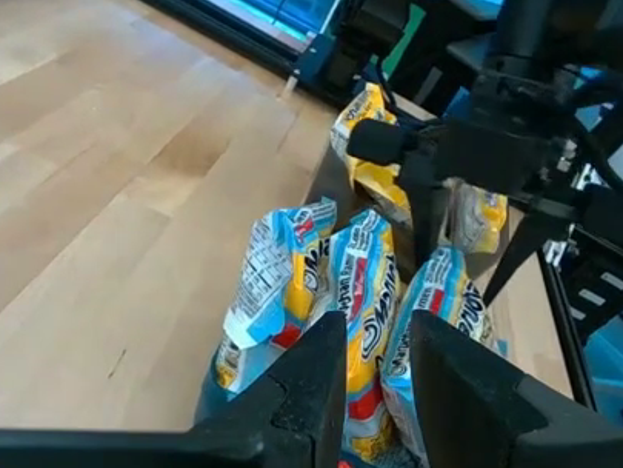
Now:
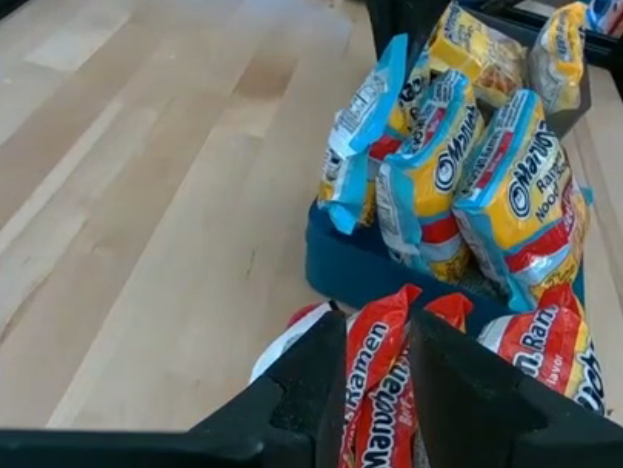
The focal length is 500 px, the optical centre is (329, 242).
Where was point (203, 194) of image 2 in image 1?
[82, 271]
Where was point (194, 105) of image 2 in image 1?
[102, 166]
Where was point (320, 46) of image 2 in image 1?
[257, 133]
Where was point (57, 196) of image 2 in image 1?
out of view
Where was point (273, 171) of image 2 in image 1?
[172, 257]
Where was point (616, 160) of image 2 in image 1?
[523, 305]
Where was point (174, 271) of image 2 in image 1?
[15, 362]
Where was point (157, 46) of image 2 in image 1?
[79, 94]
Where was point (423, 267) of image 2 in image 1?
hidden
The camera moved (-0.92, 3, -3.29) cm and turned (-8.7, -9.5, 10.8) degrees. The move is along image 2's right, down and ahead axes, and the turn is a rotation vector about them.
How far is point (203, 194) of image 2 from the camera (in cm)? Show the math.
Match in image 1: (82, 271)
Lens distortion: small
Corrected for the turn = (82, 271) rotated by (8.7, 9.5, -10.8) degrees = (181, 231)
Parallax in y = 231 − 194 = 37 px
Pixels from centre = 231 − 242 = -11 px
Depth = (focal length × move down − pixels from centre × move ahead) ÷ parallax = (500 × 3 − (-11) × (-3.29)) ÷ 37 = (1500 − 36.19) ÷ 37 = 1463.81 ÷ 37 = 39.6 cm
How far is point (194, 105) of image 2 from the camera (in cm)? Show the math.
Match in image 1: (102, 166)
Lens distortion: small
Corrected for the turn = (102, 166) rotated by (8.7, 9.5, -10.8) degrees = (174, 129)
Parallax in y = 129 − 105 = 24 px
Pixels from centre = 129 − 242 = -113 px
Depth = (focal length × move down − pixels from centre × move ahead) ÷ parallax = (500 × 3 − (-113) × (-3.29)) ÷ 24 = (1500 − 371.77) ÷ 24 = 1128.23 ÷ 24 = 47.0 cm
